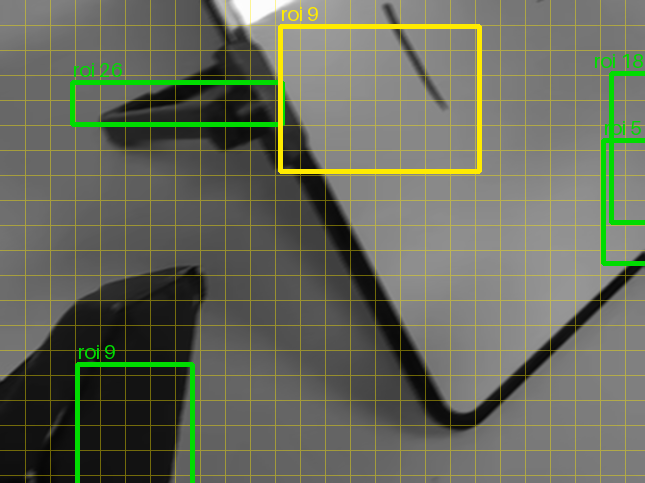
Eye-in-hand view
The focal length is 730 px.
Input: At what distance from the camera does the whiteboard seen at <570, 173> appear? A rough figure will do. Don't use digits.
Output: Two hundred seventeen millimetres.
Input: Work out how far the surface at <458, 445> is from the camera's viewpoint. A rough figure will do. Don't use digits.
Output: Two hundred one millimetres.
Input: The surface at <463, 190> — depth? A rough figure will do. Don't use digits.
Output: One hundred ninety-nine millimetres.
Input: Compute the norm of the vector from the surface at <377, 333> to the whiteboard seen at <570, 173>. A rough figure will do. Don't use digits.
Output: Seventy-seven millimetres.
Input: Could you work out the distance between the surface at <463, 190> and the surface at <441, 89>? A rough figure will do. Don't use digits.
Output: Twenty-eight millimetres.
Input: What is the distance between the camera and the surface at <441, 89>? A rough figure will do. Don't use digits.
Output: One hundred ninety-six millimetres.
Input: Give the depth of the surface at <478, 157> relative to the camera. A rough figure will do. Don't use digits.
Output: Two hundred two millimetres.
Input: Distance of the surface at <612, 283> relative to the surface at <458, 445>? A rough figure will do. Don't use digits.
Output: Seventy-three millimetres.
